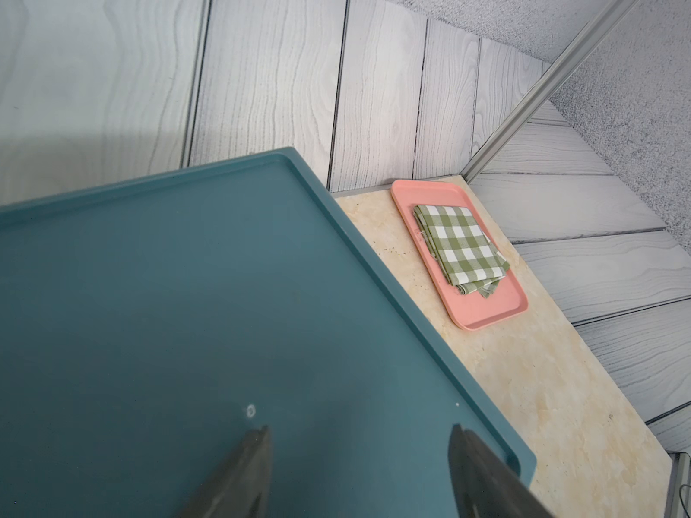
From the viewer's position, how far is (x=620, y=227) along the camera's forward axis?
57.3 cm

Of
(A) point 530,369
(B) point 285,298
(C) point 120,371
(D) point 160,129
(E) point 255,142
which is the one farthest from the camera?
(A) point 530,369

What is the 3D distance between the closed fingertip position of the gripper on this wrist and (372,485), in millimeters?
32

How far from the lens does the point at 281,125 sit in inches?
14.32

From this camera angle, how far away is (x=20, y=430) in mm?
93

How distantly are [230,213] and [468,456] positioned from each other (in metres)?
0.14

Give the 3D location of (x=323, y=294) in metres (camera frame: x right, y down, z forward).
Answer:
(-0.011, 0.017, 0.144)

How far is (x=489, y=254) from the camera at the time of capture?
57.4cm

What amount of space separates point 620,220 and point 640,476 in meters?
0.44

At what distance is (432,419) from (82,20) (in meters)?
0.32

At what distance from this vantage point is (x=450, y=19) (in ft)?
1.26

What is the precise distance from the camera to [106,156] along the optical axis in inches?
11.15

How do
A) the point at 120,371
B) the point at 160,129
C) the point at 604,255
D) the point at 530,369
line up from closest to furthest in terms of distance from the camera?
1. the point at 120,371
2. the point at 160,129
3. the point at 530,369
4. the point at 604,255

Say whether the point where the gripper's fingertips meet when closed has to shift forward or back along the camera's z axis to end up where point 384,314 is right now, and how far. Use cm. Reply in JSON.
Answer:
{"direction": "forward", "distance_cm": 5.5}

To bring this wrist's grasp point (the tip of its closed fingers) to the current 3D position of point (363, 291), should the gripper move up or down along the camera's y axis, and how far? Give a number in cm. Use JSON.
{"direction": "up", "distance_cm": 3.9}

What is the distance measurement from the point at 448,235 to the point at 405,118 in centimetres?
21.3

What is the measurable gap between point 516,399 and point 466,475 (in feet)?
1.53

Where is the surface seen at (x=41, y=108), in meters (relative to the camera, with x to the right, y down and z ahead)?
(-0.233, -0.107, 0.235)

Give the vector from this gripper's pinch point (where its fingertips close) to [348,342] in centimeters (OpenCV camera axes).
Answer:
(-0.1, -1.8, 4.3)

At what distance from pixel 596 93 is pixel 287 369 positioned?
756 millimetres

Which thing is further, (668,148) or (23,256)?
(668,148)

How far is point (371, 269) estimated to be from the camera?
0.507ft

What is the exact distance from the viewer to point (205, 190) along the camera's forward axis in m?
0.16

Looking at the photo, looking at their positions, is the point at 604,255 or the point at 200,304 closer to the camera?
the point at 200,304

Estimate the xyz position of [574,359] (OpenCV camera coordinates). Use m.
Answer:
(0.455, 0.186, 0.556)

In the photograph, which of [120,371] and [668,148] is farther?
[668,148]

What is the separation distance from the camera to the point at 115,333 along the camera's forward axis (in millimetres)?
112
